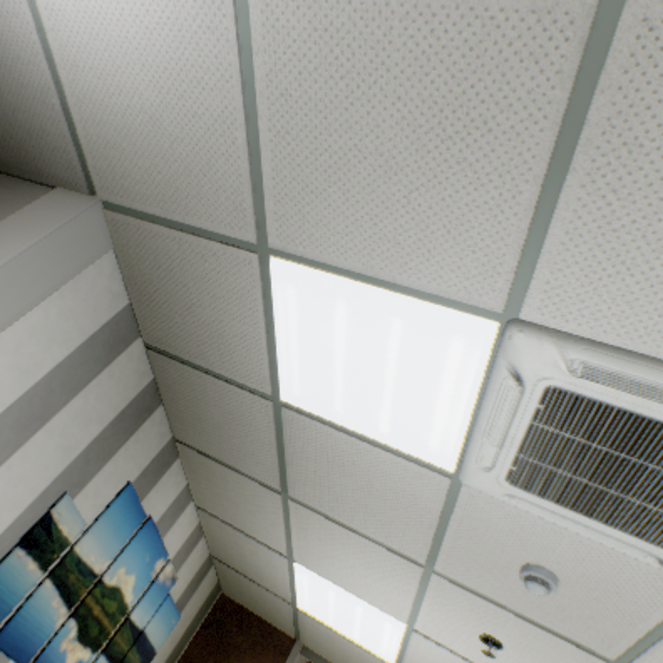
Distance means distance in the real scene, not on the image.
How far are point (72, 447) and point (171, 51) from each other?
7.34ft

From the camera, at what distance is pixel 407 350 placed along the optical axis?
2268mm

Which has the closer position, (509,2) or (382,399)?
(509,2)

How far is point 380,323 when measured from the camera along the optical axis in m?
2.24

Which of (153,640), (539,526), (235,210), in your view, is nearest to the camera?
(235,210)

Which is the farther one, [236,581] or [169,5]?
[236,581]

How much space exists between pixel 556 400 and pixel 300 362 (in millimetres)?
1133

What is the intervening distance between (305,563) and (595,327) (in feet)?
10.5

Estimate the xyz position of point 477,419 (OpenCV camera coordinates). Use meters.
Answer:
(0.58, 0.36, 2.30)

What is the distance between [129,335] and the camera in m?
3.14

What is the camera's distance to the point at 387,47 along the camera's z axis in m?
1.56

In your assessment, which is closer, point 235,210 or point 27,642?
point 235,210

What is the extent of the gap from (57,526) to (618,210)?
10.5 feet

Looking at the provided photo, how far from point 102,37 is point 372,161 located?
3.78 ft

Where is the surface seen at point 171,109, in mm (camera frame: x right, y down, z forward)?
(-630, -860, 2019)

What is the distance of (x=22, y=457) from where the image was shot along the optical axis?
2.63m

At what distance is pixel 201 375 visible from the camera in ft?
10.4

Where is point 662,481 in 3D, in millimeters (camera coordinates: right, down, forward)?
(1121, 522, 2038)

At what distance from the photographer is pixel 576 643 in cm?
310

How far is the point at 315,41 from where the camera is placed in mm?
1632

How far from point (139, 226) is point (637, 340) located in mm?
2095

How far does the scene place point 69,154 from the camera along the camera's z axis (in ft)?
8.04

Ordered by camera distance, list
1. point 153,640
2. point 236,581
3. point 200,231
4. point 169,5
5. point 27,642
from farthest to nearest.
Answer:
point 236,581, point 153,640, point 27,642, point 200,231, point 169,5
